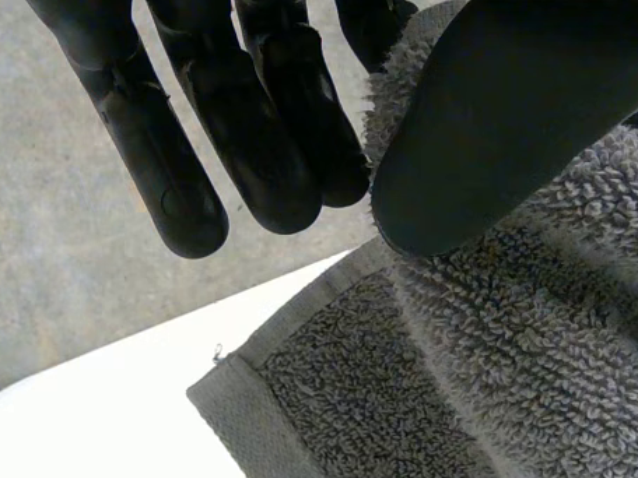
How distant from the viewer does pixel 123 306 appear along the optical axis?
669 mm

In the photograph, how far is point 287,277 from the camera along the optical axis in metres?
0.68

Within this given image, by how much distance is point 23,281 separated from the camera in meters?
0.64

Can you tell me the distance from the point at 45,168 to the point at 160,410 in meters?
0.34

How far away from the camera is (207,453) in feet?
1.15

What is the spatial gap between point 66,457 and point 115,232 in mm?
294

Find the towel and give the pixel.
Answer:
(572, 361)

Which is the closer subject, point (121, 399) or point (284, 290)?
point (121, 399)

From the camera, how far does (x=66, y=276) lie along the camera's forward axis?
650 millimetres

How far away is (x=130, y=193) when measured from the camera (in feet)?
2.13

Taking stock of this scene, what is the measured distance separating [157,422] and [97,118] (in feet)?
1.21

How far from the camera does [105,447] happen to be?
410mm

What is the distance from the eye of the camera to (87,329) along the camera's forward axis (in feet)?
2.18

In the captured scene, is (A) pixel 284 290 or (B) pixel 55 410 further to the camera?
(A) pixel 284 290

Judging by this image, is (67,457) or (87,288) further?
(87,288)

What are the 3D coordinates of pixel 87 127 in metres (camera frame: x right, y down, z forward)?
(-0.258, -0.124, 0.627)

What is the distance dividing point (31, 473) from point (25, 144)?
0.36 metres

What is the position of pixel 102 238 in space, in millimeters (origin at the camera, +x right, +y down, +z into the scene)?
(-250, -1, 651)
